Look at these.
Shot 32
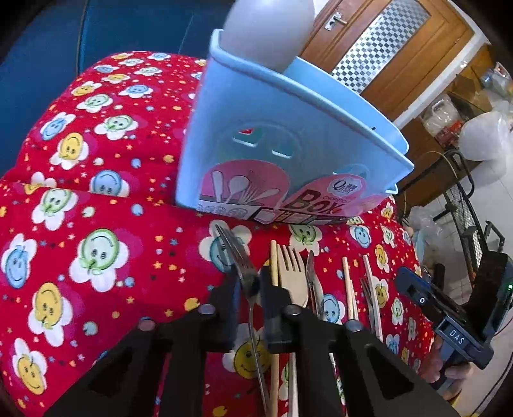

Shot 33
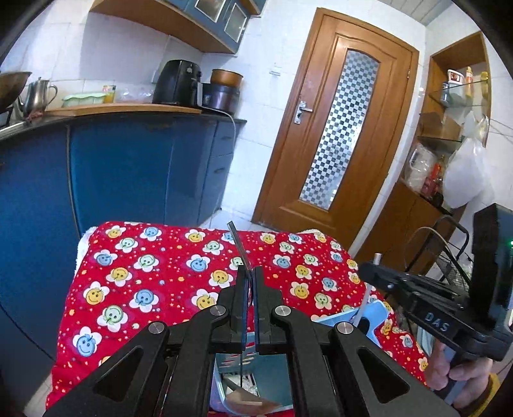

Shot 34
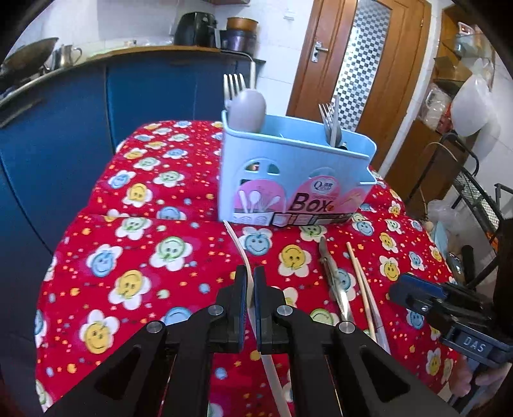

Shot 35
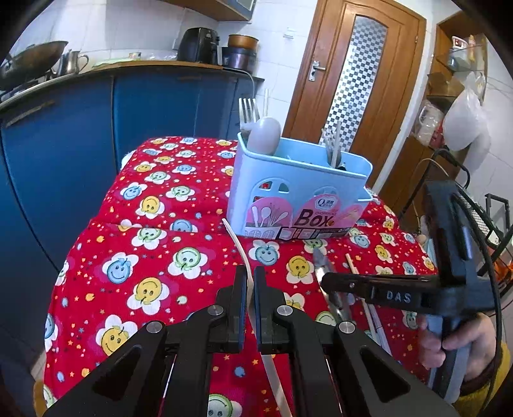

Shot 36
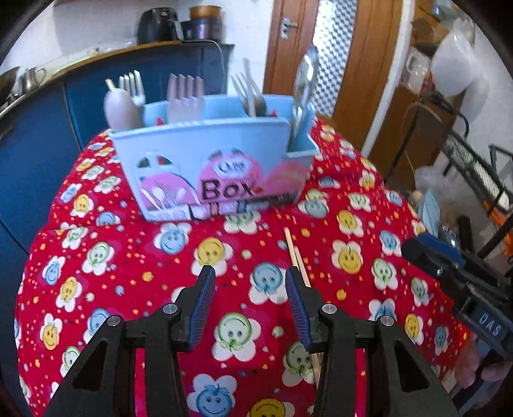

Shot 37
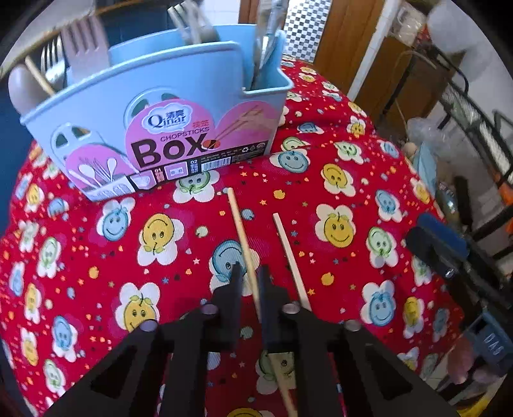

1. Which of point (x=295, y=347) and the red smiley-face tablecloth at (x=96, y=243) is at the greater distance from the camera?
the red smiley-face tablecloth at (x=96, y=243)
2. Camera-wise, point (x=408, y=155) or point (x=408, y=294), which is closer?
point (x=408, y=294)
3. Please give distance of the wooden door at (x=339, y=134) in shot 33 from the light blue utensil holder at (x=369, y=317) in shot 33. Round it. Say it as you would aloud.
one hundred thirty-five centimetres
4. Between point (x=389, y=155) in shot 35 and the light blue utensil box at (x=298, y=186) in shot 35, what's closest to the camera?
the light blue utensil box at (x=298, y=186) in shot 35
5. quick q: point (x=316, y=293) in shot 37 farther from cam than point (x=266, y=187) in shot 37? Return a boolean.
false
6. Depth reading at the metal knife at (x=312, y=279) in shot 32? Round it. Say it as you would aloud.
fourteen centimetres
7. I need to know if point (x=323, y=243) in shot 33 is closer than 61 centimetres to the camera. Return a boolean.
true
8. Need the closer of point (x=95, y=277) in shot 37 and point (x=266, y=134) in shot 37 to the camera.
point (x=95, y=277) in shot 37
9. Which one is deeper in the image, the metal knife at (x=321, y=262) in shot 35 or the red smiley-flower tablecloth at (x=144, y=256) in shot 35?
the metal knife
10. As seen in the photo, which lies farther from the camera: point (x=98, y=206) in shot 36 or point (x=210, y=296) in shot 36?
point (x=98, y=206) in shot 36
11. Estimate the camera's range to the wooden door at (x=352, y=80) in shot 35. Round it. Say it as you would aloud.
one hundred five centimetres
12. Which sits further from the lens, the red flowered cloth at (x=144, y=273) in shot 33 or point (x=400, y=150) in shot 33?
point (x=400, y=150) in shot 33
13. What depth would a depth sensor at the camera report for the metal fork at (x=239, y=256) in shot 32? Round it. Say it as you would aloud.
thirteen centimetres
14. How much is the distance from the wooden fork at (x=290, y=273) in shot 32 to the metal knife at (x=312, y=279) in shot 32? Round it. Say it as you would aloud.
two centimetres
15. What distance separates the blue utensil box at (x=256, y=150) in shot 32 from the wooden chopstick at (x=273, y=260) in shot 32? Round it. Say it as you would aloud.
eight centimetres
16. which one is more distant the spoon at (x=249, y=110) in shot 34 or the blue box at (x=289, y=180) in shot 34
the blue box
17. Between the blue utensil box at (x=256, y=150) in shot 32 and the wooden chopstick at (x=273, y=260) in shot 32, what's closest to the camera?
the blue utensil box
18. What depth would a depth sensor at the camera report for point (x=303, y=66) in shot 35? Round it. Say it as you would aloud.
one hundred eleven centimetres
